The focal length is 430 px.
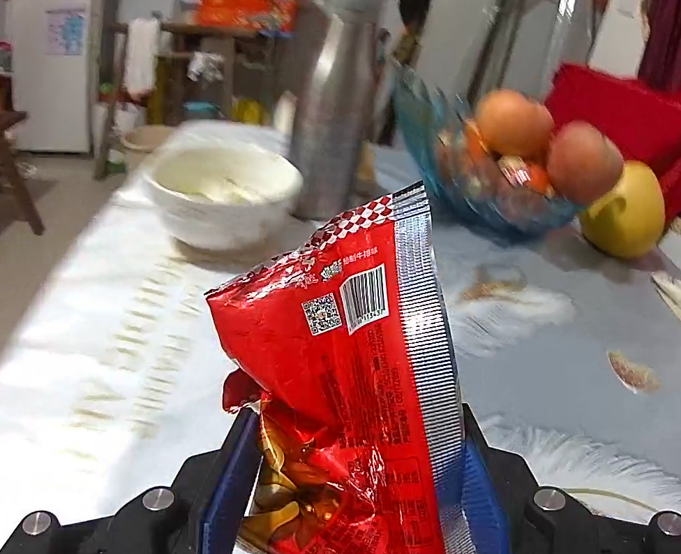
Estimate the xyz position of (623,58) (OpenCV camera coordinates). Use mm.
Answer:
(771, -626, 891)

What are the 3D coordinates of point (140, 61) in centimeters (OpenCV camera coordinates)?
(-87.2, -95.1, 156.4)

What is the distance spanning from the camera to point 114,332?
9.28 inches

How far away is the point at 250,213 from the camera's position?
0.286 m

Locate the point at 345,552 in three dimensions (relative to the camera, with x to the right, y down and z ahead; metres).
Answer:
(0.001, 0.069, 0.092)

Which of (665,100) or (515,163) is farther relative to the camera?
(665,100)

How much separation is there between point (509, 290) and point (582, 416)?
0.130 m

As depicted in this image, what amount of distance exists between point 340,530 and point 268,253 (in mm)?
261

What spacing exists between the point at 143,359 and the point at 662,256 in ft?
2.406

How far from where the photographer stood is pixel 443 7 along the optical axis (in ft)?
5.851

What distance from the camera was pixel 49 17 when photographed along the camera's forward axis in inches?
57.99

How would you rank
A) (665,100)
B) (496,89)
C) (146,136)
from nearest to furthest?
(665,100) < (146,136) < (496,89)

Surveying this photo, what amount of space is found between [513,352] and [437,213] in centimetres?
21.0

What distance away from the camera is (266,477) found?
10.0 centimetres

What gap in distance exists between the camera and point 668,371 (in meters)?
0.319

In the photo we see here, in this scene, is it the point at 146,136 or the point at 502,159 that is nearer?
the point at 502,159

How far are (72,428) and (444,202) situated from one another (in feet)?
1.356

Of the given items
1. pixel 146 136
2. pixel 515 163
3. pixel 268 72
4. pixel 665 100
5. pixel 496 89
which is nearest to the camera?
pixel 515 163

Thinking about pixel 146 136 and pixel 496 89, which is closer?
pixel 146 136

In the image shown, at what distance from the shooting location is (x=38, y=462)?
6.14 inches

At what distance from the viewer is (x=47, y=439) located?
167mm

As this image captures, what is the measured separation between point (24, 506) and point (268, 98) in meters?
2.107

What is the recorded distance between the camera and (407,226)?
9.9cm
